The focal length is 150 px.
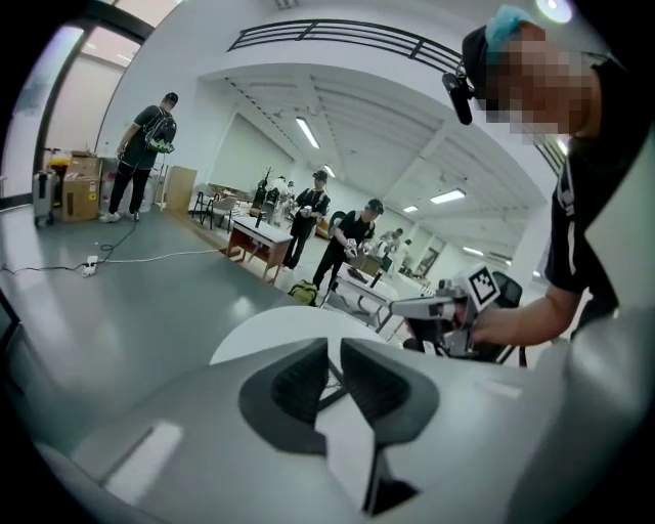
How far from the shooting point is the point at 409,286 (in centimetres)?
365.1

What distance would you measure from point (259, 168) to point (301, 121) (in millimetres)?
2593

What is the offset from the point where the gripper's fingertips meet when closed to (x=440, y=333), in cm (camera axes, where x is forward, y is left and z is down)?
(9.7, -16.9, 6.6)

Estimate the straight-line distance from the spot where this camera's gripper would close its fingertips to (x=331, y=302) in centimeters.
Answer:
152.1

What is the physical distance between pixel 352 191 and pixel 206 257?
192.41 inches

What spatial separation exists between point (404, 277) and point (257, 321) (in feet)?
14.38

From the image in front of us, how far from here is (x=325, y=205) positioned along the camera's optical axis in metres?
2.36

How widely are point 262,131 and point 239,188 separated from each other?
175.0 cm

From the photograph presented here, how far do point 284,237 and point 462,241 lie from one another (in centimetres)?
586.4

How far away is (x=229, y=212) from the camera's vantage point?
262.0cm

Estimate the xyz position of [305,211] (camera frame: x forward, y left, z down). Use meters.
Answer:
(2.062, 0.367, -0.679)

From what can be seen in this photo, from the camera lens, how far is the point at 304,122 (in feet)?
7.26

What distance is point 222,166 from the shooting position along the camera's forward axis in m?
2.87

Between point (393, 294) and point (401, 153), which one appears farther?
point (401, 153)

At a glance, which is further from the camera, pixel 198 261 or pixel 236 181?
pixel 236 181

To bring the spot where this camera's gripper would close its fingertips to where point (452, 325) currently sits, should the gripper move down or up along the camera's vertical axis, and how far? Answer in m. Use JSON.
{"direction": "down", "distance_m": 0.052}

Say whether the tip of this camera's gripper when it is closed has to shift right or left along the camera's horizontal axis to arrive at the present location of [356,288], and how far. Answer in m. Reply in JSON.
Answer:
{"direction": "right", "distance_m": 0.228}

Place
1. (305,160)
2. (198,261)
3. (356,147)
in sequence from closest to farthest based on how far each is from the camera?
(198,261), (356,147), (305,160)

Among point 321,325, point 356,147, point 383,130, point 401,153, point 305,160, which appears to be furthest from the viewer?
point 305,160

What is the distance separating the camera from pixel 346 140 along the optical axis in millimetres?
2923

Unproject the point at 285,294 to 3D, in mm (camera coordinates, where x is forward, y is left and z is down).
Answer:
(1533, 486, 354)

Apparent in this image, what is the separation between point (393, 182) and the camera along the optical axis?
3984mm

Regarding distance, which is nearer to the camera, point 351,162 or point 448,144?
point 448,144

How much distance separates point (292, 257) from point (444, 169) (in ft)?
10.26

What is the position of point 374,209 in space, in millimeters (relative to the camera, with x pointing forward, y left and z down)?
(1673, -480, -581)

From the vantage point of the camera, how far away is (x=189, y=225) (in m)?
1.83

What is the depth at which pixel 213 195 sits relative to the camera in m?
2.84
